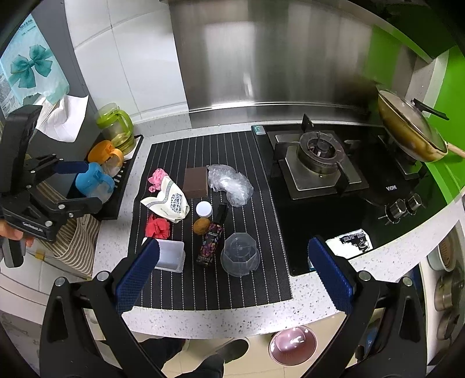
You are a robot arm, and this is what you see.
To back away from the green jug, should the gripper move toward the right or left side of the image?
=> right
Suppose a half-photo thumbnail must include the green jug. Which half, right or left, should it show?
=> left
